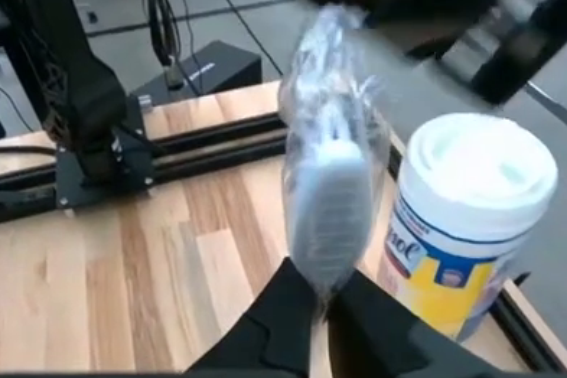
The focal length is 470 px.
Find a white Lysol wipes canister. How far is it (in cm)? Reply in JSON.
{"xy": [479, 169], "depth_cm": 32.8}
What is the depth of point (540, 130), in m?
2.045
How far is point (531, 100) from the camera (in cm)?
219.8
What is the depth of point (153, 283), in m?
0.524
